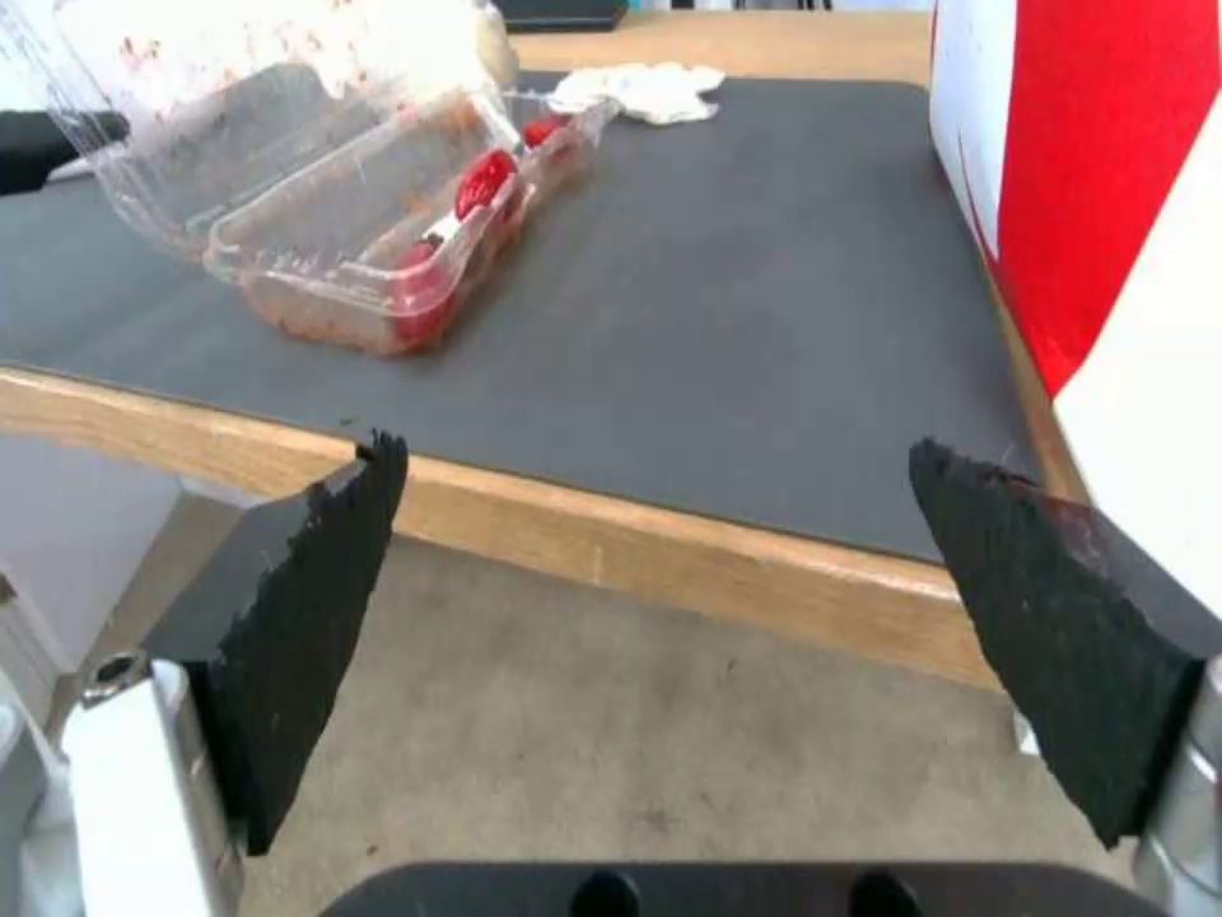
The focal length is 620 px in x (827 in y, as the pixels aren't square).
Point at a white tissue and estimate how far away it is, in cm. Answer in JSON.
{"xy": [660, 93], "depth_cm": 41.9}
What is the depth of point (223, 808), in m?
0.07
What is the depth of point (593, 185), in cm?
35.8
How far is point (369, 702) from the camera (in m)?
1.06
